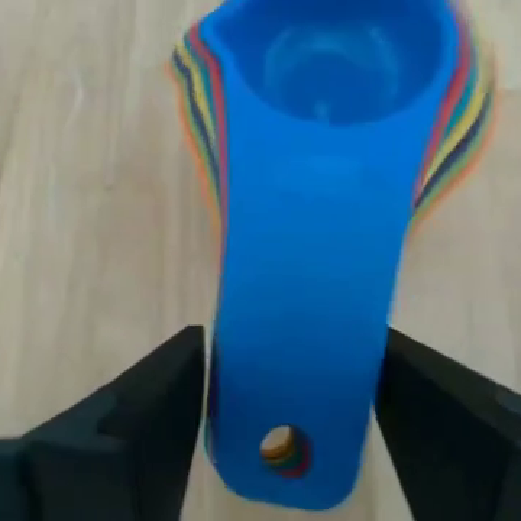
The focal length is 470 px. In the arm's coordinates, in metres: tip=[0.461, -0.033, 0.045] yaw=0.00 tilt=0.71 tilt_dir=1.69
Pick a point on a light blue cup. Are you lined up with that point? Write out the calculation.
Light blue cup: at (330, 65)
Where the gripper would land, going straight down: (283, 343)
Error right in the picture ≈ 0.012 m
Error up in the picture ≈ 0.052 m
Picture right, in the arm's axes = (cos(yaw), sin(yaw)) = (cos(0.00), sin(0.00)) = (1.000, 0.000)
Picture up, in the arm's axes = (-sin(yaw), cos(yaw)) = (0.000, 1.000)
Move = error right × picture right + error up × picture up = 0.012 × (1.000, 0.000) + 0.052 × (0.000, 1.000) = (0.012, 0.052) m
New position = tip + move = (0.461, -0.033) + (0.012, 0.052) = (0.473, 0.019) m
Length of the move = √(0.012² + 0.052²) = 0.053 m
Lined up (within 0.02 m)? 0.053 ≥ 0.02, so no
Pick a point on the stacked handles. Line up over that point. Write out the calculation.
Stacked handles: at (301, 313)
Where the gripper would land, going straight down: (283, 343)
Error right in the picture ≈ 0.004 m
Error up in the picture ≈ 0.001 m
Picture right, in the arm's axes = (cos(yaw), sin(yaw)) = (cos(0.00), sin(0.00)) = (1.000, 0.000)
Picture up, in the arm's axes = (-sin(yaw), cos(yaw)) = (0.000, 1.000)
Move = error right × picture right + error up × picture up = 0.004 × (1.000, 0.000) + 0.001 × (0.000, 1.000) = (0.004, 0.001) m
New position = tip + move = (0.461, -0.033) + (0.004, 0.001) = (0.465, -0.032) m
Length of the move = √(0.004² + 0.001²) = 0.004 m
Lined up before moving (within 0.02 m)? 0.004 < 0.02, so yes
